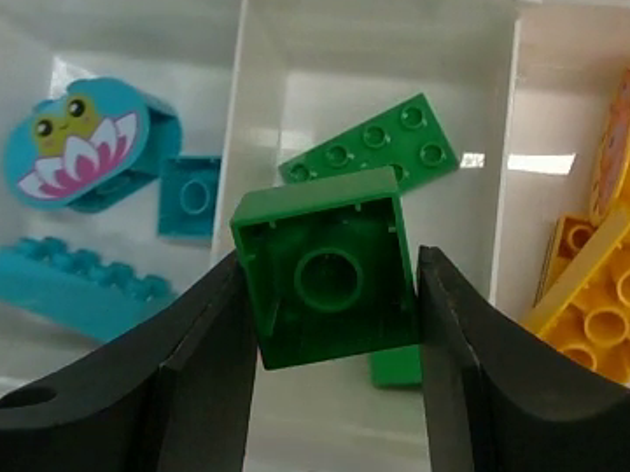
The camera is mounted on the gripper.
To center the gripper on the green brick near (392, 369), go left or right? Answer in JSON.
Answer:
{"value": "right"}
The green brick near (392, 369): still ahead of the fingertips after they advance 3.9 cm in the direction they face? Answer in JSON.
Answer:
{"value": false}
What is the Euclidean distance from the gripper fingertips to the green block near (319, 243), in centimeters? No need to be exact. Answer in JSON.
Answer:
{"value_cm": 2}
